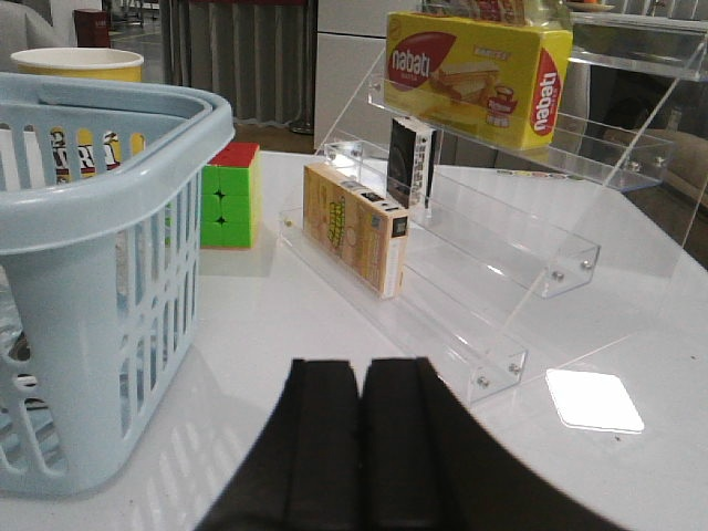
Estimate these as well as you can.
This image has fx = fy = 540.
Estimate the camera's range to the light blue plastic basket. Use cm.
23.2
